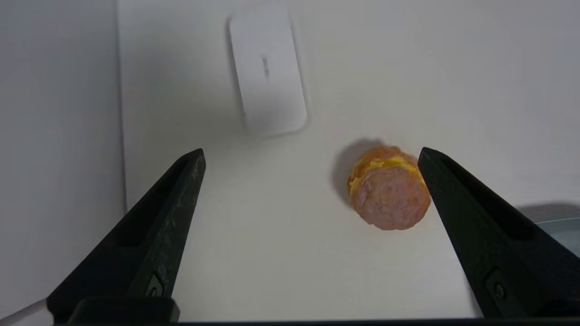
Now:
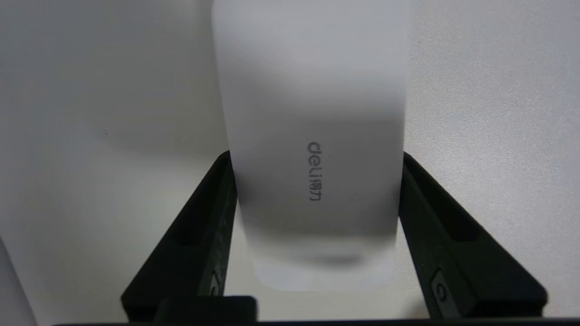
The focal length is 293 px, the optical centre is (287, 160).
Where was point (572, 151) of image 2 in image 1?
[384, 71]
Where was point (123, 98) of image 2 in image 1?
[199, 76]
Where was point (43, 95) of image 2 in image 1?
[165, 80]
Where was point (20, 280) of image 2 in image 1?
[124, 192]
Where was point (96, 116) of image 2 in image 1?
[186, 85]
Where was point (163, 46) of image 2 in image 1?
[218, 53]
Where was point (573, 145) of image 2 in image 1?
[383, 68]
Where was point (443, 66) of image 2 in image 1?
[323, 45]
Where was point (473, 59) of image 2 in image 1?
[333, 41]
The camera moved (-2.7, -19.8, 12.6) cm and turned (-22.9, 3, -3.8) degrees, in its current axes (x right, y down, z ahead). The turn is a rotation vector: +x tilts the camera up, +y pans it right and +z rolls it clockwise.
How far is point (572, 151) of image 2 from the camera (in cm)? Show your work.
Match in image 1: (384, 71)
Lens distortion: small
With the camera's turn undone = (384, 71) rotated by (22.9, -3, 3.8) degrees = (399, -72)
Parallax in y = -72 − 151 = -223 px
Pixels from centre = -72 − 160 = -232 px
Depth = (focal length × move down − pixels from centre × move ahead) / parallax = (293 × (-19.8) − (-232) × 12.6) / (-223) = (-5801.4 − (-2923.2)) / (-223) = -2878.2 / (-223) = 12.9 cm
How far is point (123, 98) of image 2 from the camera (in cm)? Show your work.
Match in image 1: (199, 76)
Lens distortion: small
With the camera's turn undone = (199, 76) rotated by (22.9, -3, 3.8) degrees = (170, -89)
Parallax in y = -89 − 98 = -187 px
Pixels from centre = -89 − 160 = -249 px
Depth = (focal length × move down − pixels from centre × move ahead) / parallax = (293 × (-19.8) − (-249) × 12.6) / (-187) = (-5801.4 − (-3137.4)) / (-187) = -2664 / (-187) = 14.2 cm
